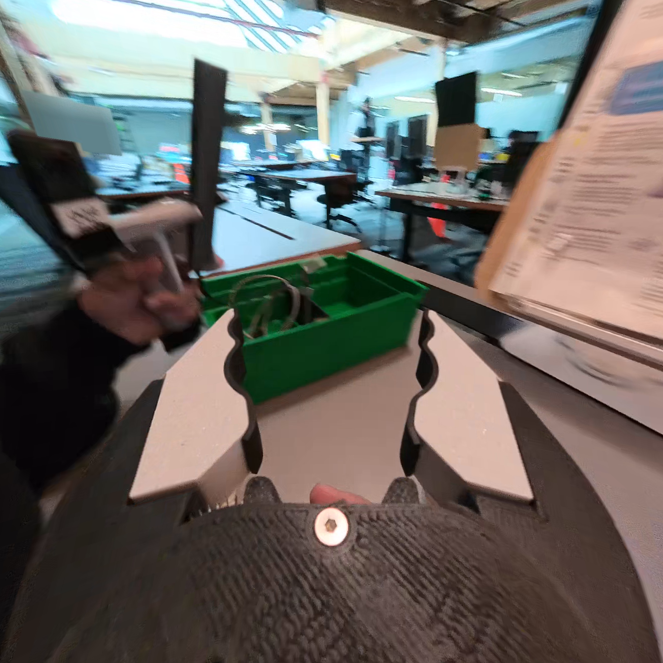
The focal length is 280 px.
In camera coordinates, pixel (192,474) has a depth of 0.06 m.
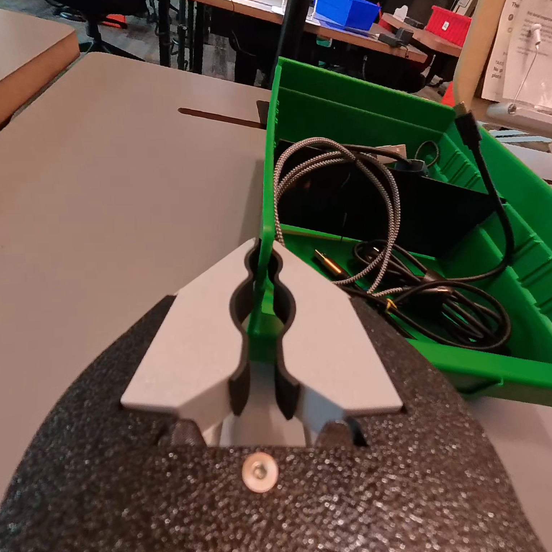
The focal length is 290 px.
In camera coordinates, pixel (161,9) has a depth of 1.42 m.
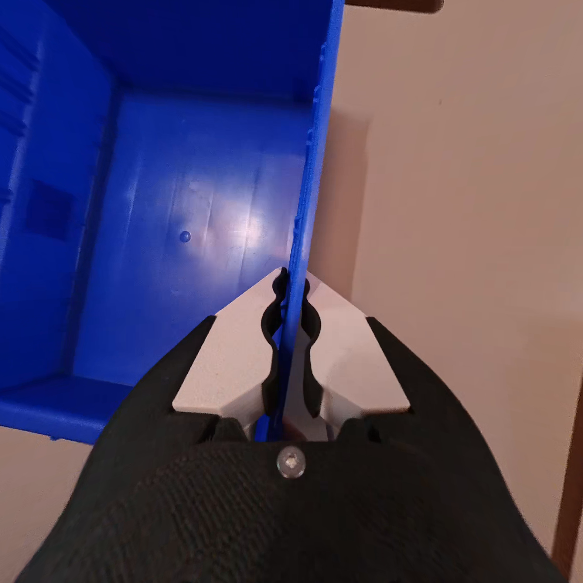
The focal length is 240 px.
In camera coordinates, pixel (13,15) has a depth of 0.15 m.
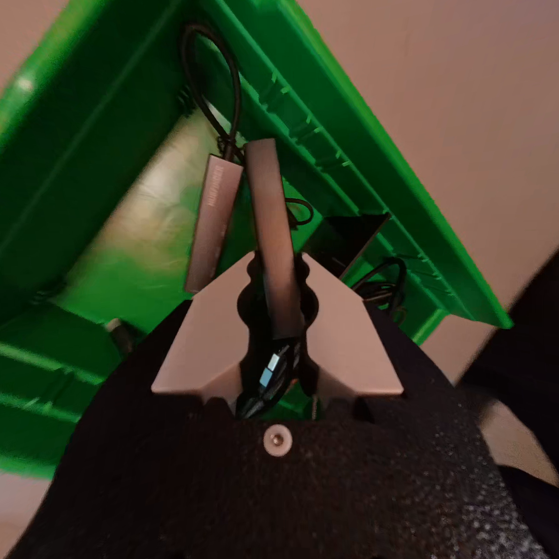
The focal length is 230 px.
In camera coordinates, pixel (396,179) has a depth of 0.12 m.
